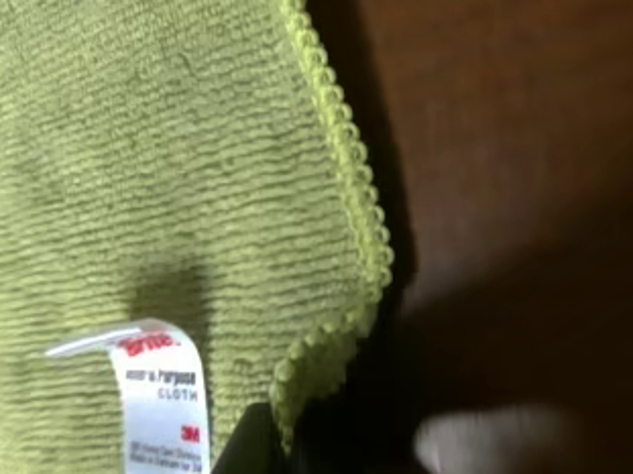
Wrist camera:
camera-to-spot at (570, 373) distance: 7.7 cm
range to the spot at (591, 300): 7.5 cm
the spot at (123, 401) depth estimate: 11.0 cm
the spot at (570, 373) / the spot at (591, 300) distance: 0.9 cm
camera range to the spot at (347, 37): 8.7 cm
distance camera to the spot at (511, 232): 7.9 cm
